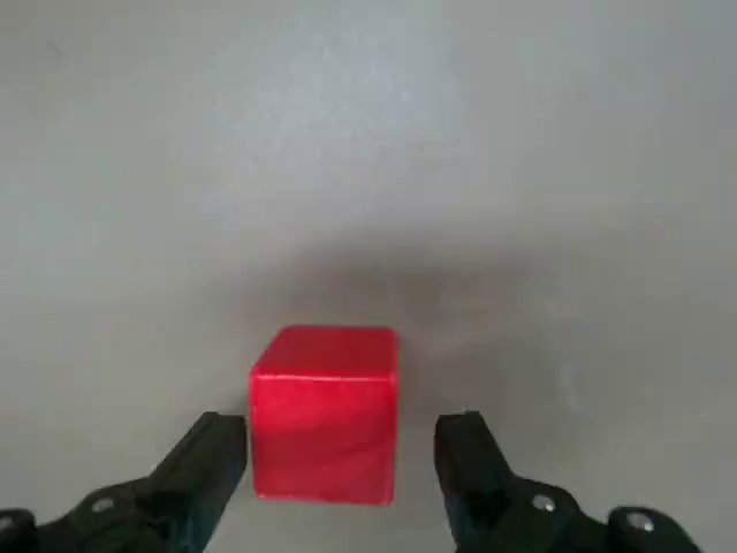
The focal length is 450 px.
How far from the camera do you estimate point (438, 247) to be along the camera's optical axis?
0.590 ft

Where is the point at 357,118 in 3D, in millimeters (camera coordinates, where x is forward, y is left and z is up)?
(171, 6, 63)

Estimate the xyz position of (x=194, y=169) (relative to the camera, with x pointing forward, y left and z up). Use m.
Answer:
(0.177, 0.071, 0.044)

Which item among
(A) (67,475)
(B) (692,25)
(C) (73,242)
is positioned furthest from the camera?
(A) (67,475)

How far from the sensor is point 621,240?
17.7cm

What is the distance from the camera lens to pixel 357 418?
129mm

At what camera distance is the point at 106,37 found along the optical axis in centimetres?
16.8

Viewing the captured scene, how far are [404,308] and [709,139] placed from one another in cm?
13.4

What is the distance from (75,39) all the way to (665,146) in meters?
0.230

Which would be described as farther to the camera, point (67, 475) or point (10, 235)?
point (67, 475)

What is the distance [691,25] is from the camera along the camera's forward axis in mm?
161

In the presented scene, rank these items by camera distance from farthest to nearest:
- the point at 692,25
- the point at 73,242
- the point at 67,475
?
the point at 67,475 > the point at 73,242 > the point at 692,25

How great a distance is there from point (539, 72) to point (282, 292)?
13.1 cm

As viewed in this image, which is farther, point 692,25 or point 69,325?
point 69,325

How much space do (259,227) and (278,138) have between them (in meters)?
0.036

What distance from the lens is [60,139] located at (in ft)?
0.578

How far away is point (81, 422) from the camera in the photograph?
0.200m

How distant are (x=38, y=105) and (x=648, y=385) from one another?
10.81 inches

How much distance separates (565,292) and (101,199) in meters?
0.193

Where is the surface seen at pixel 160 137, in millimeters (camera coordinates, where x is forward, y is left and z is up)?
(175, 83, 57)

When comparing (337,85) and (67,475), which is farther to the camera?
(67,475)

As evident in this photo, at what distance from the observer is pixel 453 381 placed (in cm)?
19.1

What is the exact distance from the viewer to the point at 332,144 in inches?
6.82
